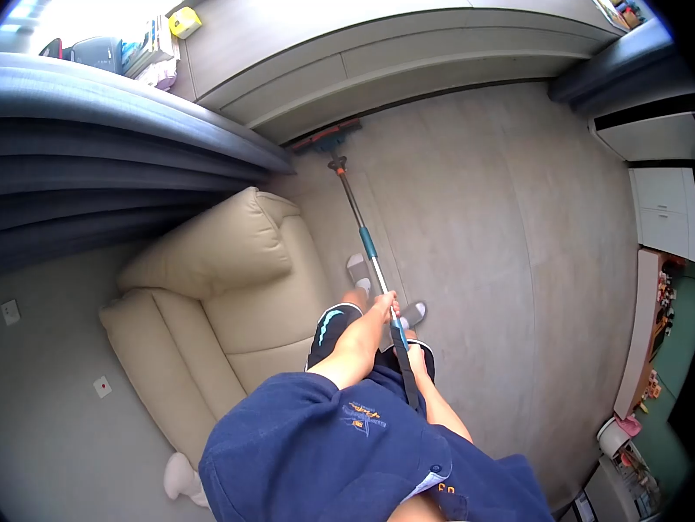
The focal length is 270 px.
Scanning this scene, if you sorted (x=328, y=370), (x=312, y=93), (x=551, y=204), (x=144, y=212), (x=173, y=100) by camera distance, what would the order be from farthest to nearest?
1. (x=551, y=204)
2. (x=144, y=212)
3. (x=312, y=93)
4. (x=173, y=100)
5. (x=328, y=370)

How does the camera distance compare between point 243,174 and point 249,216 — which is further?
point 243,174

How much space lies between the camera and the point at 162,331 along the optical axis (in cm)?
106.5

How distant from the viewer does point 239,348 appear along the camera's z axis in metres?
1.24

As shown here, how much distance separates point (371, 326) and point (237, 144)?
2.335ft

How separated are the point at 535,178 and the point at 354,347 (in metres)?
1.57

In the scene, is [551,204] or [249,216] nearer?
[249,216]

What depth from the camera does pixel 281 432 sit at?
17.0 centimetres

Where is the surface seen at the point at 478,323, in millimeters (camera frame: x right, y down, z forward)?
(799, 371, 1453)

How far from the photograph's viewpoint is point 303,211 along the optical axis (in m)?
1.43

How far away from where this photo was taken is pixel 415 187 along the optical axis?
1.36m

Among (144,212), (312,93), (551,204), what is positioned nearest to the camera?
(312,93)

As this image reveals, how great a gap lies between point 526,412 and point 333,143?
8.188 ft

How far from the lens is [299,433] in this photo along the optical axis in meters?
0.18

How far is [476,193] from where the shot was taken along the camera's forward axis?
1327 millimetres

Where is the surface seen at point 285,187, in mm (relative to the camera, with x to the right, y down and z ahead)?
(-333, -401, 1390)

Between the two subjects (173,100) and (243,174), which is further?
(243,174)

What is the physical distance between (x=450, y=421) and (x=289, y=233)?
920 mm

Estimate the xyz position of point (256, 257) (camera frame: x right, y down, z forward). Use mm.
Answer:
(-343, -16, 970)

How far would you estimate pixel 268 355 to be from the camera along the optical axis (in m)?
1.24

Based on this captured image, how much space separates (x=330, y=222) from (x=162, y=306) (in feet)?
3.19

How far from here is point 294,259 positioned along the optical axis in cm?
107.6

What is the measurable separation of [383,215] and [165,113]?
1148 mm
